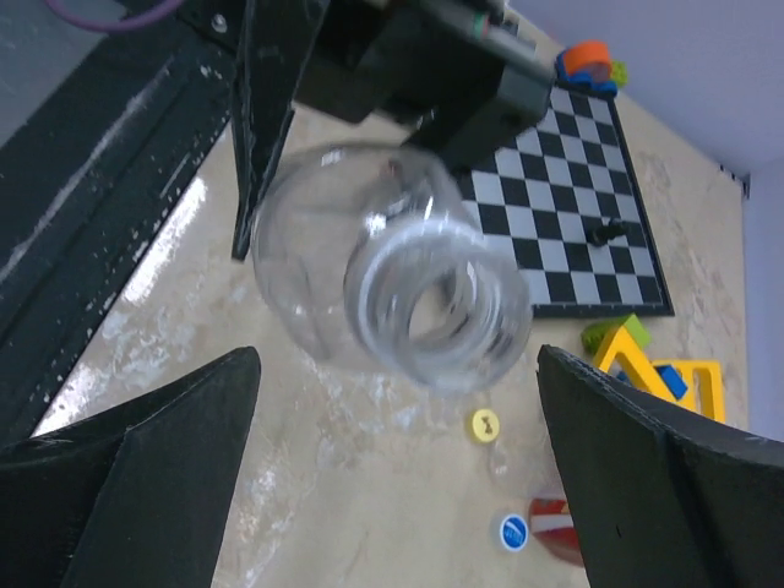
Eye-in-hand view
Q: Which wording, closer to or farther from, turns 'the yellow cap at (483, 422) is ___ the lens than the bottle at (380, 275)' into a correct statement?
A: farther from
Q: If the camera moved only as far as the yellow cap at (483, 422) is away, would it still fall short of the bottle at (380, 275)?
A: no
